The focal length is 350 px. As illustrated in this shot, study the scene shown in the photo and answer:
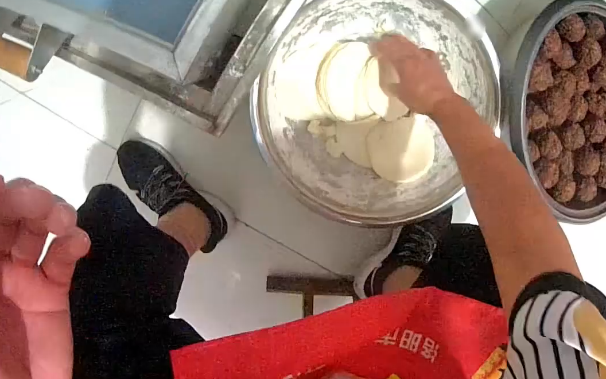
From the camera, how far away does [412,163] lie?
0.62 meters

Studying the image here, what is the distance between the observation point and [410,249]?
23.23 inches

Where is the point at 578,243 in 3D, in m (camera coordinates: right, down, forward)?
(0.702, 0.110, 0.686)

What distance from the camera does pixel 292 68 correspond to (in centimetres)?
52.6

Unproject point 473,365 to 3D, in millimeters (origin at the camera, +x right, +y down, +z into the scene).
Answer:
(195, 192, 326)

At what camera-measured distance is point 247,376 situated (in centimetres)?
33.1

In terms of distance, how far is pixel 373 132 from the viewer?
1.926ft

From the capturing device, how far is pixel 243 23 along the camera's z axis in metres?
0.38

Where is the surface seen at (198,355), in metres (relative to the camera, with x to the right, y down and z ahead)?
(-0.104, 0.160, 0.306)

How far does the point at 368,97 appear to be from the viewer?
1.724ft

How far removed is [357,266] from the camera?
26.59 inches

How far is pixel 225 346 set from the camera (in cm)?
32.9
